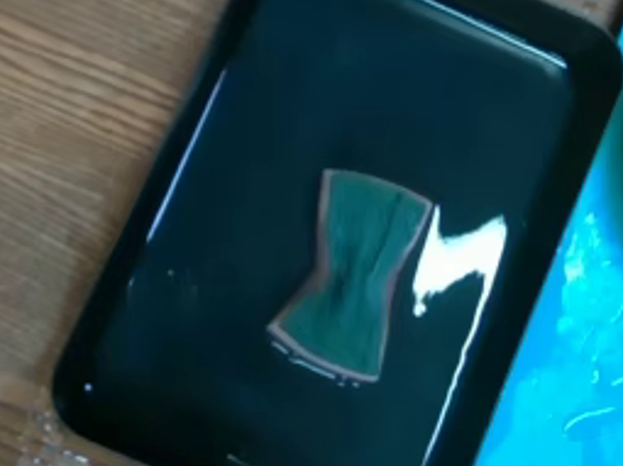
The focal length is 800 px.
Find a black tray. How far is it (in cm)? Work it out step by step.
Location: (221, 228)
Opposite edges: (160, 150), (526, 314)
Size in pixels = sqrt((526 - 160)**2 + (314 - 150)**2) = 401 px
Real size ~ 19.2 cm
Distance from the camera = focal length * real size / size in pixels = 800 * 19.2 / 401 = 38.3 cm
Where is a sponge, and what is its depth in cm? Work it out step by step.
Location: (345, 269)
Opposite edges: (320, 364), (382, 179)
Size in pixels = sqrt((382 - 320)**2 + (364 - 179)**2) = 195 px
Real size ~ 9.6 cm
Distance from the camera = focal length * real size / size in pixels = 800 * 9.6 / 195 = 39.4 cm
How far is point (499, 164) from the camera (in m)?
0.40
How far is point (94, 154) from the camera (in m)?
0.40
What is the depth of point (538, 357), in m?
0.39
